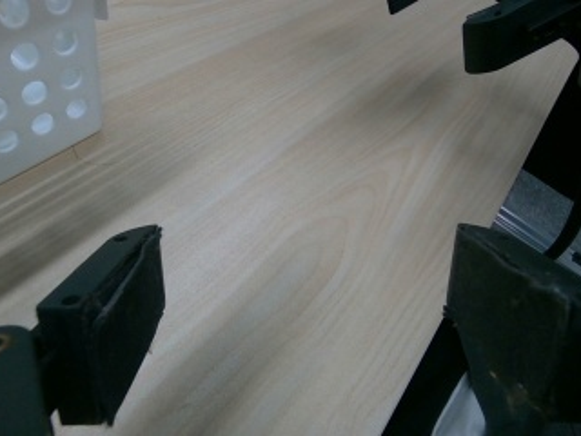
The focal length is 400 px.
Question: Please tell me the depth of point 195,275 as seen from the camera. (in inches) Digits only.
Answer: 6.2

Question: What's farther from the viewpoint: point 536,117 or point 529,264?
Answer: point 536,117

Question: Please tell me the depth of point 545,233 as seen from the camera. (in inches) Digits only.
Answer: 43.8

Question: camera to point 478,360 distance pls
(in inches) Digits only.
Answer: 3.4

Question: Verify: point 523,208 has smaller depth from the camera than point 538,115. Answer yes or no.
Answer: No

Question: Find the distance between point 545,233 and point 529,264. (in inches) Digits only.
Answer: 48.4

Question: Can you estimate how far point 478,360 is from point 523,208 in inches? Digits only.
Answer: 48.3

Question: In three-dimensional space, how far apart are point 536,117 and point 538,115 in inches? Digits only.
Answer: 0.2

